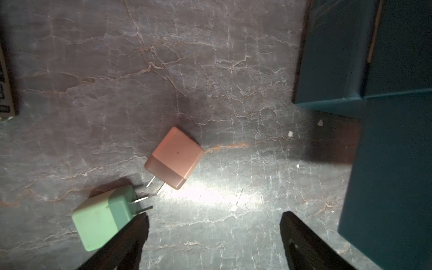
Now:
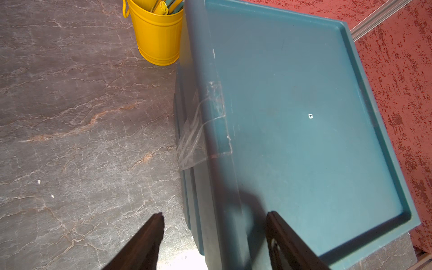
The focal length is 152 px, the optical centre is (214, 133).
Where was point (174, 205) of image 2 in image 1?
[281, 82]
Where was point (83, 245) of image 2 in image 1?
[161, 76]
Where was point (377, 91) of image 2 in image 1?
out of view
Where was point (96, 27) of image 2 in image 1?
out of view
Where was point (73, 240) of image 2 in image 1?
[150, 64]
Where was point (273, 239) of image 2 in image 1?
on the gripper
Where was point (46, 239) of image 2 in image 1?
[116, 44]
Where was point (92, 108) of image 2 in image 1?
out of view
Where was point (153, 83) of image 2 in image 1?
out of view
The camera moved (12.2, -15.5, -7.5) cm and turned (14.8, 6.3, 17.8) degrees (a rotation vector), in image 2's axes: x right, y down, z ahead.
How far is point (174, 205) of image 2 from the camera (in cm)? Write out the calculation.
Same point in image 1: (281, 82)
Lens distortion: small, but non-square pixels can throw off triangulation
Estimated depth ~ 28.4 cm
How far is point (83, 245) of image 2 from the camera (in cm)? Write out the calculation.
Same point in image 1: (161, 76)
Lens distortion: small, but non-square pixels can throw off triangulation
Estimated depth ~ 23.4 cm
